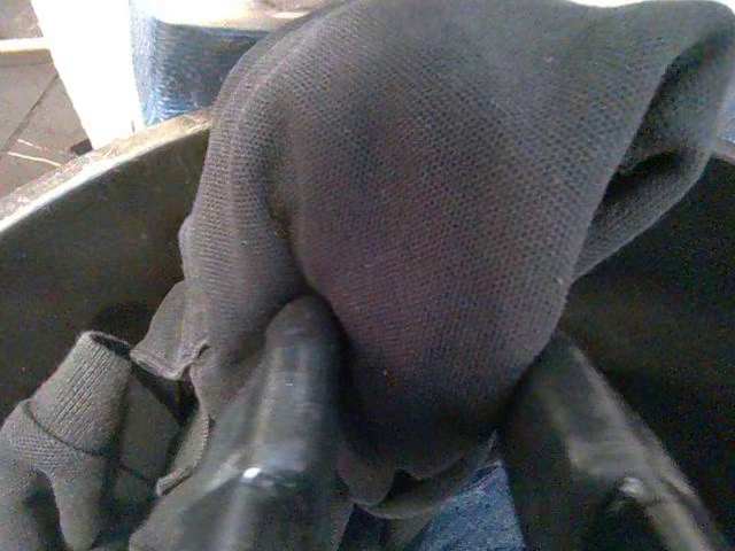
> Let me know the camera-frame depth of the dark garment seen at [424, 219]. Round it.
7 cm
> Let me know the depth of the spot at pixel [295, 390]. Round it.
6 cm
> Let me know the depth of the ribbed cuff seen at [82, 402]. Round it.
12 cm
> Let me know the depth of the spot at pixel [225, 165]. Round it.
9 cm
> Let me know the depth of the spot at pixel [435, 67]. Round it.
6 cm
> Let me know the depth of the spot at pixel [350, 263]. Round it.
8 cm
